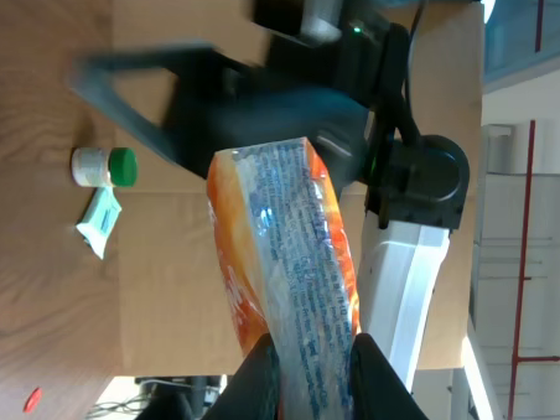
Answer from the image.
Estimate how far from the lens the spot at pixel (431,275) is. approximately 29.8 cm
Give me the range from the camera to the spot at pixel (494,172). approximately 234.8 cm
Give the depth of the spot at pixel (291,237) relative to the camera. approximately 9.4 cm
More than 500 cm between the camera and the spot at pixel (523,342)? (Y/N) N
